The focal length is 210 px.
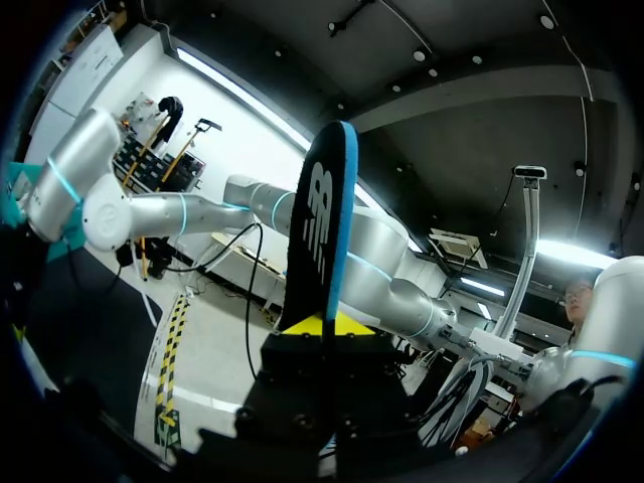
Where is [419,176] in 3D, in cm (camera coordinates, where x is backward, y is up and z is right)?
(-307.8, 97.1, 148.6)

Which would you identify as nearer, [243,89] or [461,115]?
[461,115]

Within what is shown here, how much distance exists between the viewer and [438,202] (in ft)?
10.86

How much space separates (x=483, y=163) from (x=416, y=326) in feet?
8.39

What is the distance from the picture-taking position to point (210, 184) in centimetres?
261.3

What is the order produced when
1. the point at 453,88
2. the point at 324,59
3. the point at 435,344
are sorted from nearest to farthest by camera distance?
the point at 435,344 < the point at 453,88 < the point at 324,59

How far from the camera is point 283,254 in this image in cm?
326.3

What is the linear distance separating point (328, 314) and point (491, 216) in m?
3.53

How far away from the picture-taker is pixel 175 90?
1997 millimetres

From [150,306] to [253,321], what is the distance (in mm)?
2318

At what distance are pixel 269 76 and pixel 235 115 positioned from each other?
765mm

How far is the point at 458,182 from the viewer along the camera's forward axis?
2.56 metres

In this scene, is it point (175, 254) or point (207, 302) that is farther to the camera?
point (175, 254)

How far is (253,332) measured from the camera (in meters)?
2.30

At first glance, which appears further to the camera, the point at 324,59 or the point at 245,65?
the point at 245,65

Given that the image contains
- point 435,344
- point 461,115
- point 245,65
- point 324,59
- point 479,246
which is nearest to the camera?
point 435,344

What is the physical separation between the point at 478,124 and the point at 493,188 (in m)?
0.99

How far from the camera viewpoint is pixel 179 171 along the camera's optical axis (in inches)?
82.81

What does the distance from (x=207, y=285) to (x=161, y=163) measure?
1.81 metres

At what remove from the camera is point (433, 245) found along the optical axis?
3889 mm

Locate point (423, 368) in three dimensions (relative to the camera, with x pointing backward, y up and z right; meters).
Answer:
(-4.040, -3.199, 2.352)

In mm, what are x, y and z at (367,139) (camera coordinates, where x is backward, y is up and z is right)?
(-3035, 1532, 649)

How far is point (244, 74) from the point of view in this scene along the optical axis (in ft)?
7.36
